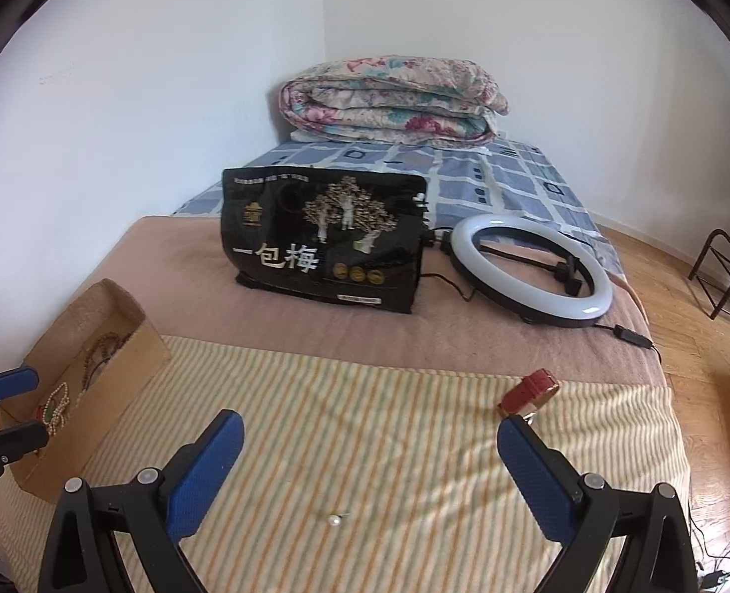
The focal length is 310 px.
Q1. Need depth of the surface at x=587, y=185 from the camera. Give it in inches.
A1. ~46.3 in

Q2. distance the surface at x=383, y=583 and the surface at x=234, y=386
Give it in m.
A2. ~0.217 m

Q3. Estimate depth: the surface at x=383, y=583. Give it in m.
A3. ~0.139 m

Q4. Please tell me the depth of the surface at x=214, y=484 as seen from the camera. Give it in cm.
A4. ~7.3 cm

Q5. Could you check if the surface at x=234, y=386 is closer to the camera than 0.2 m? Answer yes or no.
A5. no

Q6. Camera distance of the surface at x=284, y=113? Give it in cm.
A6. ~90.2 cm

